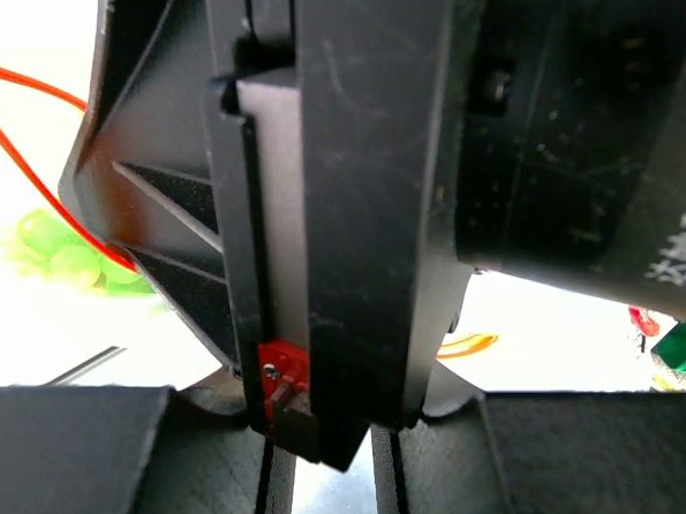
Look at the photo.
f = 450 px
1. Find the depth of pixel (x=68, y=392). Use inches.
Approx. 1.3 inches
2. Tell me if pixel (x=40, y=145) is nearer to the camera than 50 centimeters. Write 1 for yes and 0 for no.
1
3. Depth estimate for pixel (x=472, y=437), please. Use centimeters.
Approx. 3.2 centimeters
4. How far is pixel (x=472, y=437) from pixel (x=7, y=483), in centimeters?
Approx. 3.2 centimeters
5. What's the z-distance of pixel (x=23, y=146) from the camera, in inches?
Approx. 10.2 inches
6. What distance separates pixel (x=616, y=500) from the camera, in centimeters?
Approx. 2.9 centimeters
